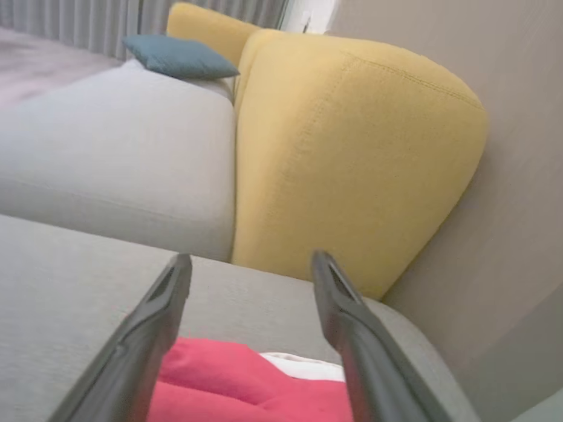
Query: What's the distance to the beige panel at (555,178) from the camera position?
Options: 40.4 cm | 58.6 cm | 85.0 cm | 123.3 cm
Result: 40.4 cm
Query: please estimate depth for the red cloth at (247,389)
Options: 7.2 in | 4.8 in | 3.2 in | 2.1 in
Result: 7.2 in
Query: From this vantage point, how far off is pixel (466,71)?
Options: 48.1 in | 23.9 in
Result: 23.9 in
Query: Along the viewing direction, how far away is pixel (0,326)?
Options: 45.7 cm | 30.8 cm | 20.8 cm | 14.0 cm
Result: 20.8 cm
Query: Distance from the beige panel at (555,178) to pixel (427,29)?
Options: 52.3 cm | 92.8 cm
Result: 52.3 cm
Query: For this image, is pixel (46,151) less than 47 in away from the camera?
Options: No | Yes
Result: Yes
